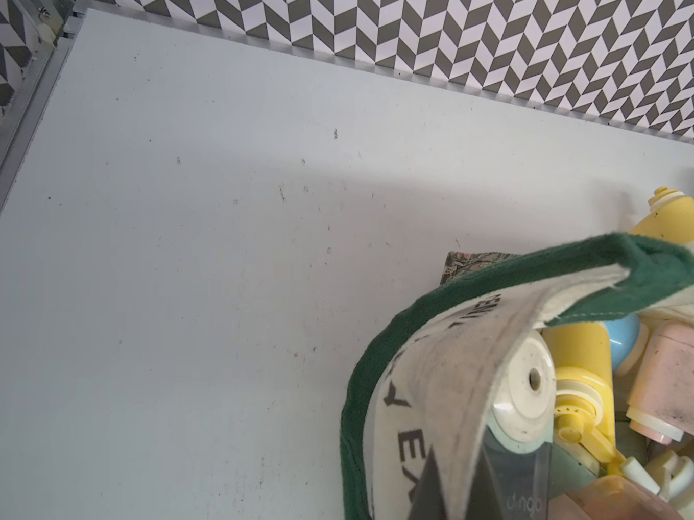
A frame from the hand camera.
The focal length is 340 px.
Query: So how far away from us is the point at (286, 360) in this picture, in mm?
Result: 300 mm
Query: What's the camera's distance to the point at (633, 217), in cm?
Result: 41.2 cm
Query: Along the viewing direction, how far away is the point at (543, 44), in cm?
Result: 41.0 cm
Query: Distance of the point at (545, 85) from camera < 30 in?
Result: yes
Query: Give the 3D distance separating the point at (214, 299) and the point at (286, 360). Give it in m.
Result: 0.079 m
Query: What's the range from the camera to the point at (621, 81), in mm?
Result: 430 mm
